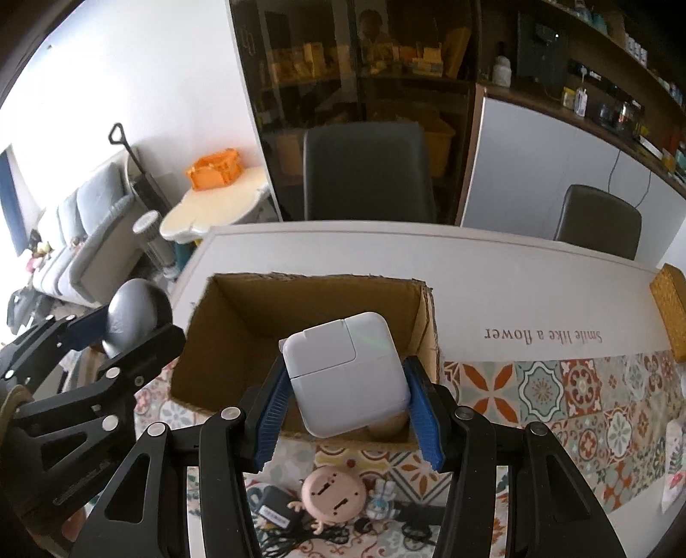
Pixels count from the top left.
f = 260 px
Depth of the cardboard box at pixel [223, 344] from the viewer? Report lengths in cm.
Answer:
About 29.5 cm
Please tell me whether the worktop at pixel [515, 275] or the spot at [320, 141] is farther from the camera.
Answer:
The spot at [320, 141]
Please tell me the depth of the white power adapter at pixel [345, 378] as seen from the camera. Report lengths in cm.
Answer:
About 9.6 cm
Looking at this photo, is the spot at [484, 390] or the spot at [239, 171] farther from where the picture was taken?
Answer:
The spot at [239, 171]
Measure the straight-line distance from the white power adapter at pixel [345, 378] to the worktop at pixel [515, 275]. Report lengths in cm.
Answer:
About 46.2 cm
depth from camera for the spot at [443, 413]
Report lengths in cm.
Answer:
About 7.6 cm
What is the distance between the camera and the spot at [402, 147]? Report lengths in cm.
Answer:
About 68.4 cm
